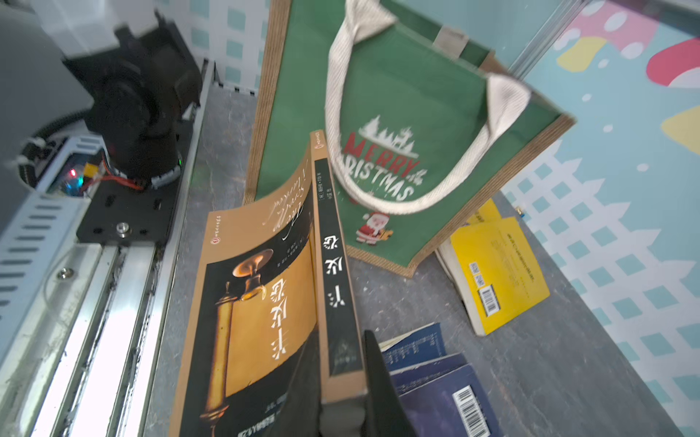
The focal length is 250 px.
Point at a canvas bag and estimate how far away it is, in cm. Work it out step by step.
Pixel: (436, 129)
Edge pixels: (262, 72), (494, 192)
Apparent size = √((494 − 262)² + (192 − 72)²) = 261 px
Actual size ≈ 24.2 cm
Depth = focal length × actual size ÷ apparent size = 250 × 24.2 ÷ 261 = 23.2 cm
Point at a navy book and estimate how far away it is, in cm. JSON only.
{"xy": [448, 408], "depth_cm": 22.9}
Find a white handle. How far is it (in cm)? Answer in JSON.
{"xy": [368, 19], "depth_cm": 16.3}
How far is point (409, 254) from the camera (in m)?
0.322
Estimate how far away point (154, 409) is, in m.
0.183
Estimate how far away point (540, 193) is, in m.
0.617
